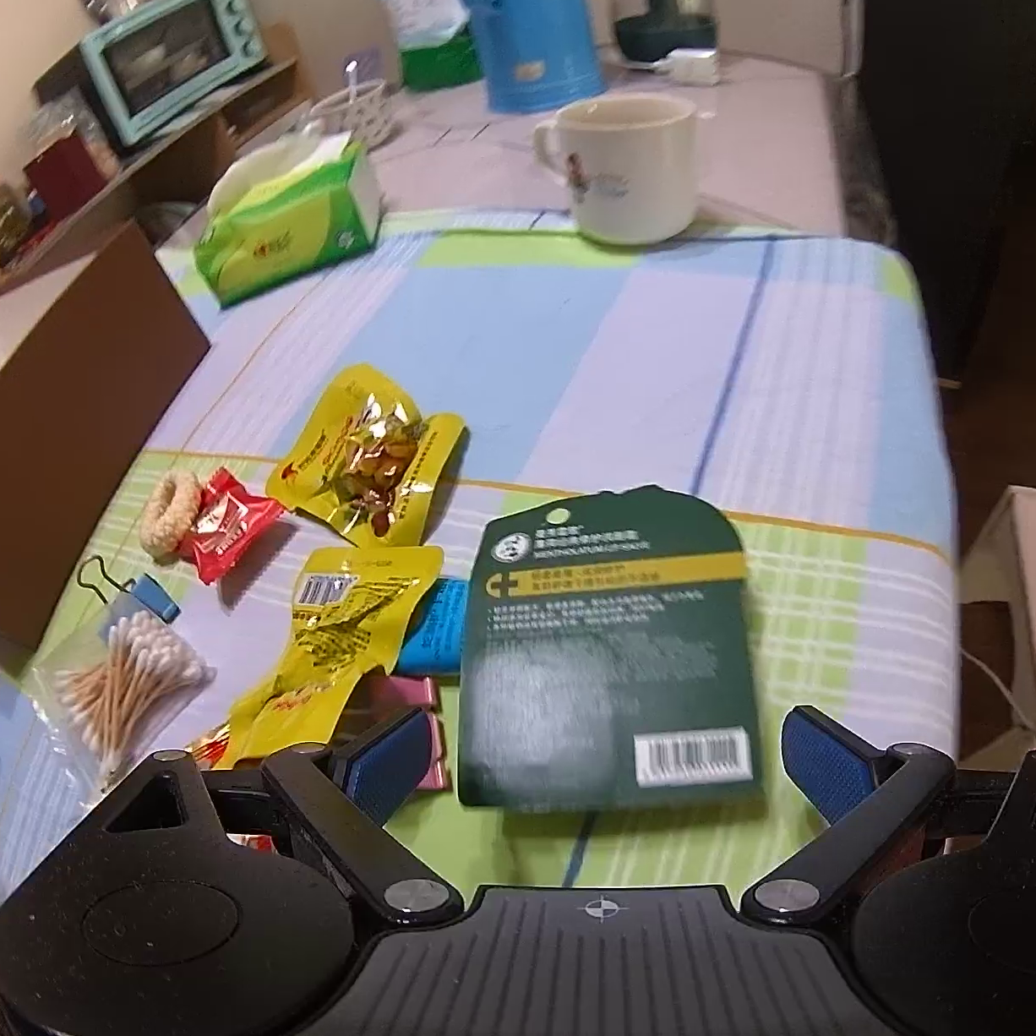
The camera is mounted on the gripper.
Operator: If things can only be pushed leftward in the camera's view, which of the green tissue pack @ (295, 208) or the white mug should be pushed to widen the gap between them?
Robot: The green tissue pack.
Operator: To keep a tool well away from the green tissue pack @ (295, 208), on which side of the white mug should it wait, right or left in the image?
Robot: Right.
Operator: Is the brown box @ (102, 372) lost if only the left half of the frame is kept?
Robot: No.
